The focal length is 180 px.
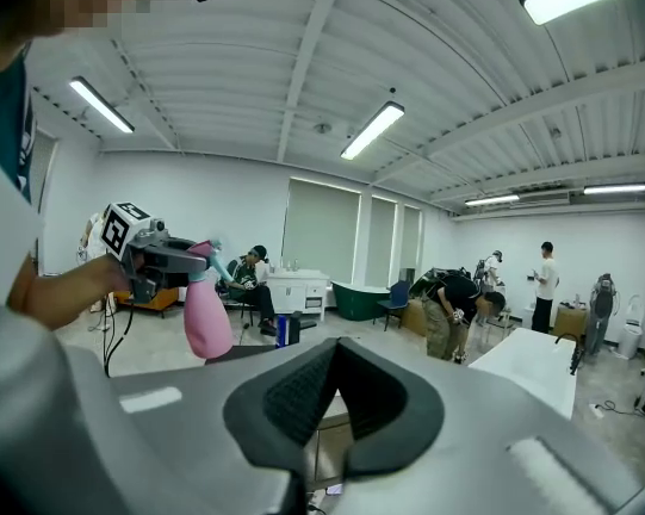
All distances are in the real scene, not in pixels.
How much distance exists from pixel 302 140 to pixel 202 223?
2291 millimetres

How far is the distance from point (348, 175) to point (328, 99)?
1.874 m

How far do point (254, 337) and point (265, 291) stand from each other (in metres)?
0.684

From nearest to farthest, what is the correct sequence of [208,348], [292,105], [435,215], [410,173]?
1. [208,348]
2. [292,105]
3. [410,173]
4. [435,215]

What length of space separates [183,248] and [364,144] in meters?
2.344

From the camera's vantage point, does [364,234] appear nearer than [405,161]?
No

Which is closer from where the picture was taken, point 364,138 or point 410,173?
point 364,138

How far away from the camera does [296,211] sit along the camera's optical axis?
3544 mm

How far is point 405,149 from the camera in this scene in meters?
2.106

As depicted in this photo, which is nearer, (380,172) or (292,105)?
(292,105)

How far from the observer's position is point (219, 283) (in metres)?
2.510

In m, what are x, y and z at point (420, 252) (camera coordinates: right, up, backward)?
(2.742, 0.133, -4.635)

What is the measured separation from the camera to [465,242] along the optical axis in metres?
4.464

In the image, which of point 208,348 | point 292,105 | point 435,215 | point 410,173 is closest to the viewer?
point 208,348

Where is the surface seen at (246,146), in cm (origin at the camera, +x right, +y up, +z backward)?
(-142.2, 200.1, -284.2)

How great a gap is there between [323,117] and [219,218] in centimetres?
245.4

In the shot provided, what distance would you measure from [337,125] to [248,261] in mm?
2243

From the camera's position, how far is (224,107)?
181.8cm

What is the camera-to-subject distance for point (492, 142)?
1.613m

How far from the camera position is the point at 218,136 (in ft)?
8.286

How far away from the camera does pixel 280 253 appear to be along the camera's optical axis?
11.408ft

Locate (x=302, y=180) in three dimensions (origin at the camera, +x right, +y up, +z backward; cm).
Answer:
(-43.1, 156.6, -349.5)

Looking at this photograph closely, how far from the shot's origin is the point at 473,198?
3.511m
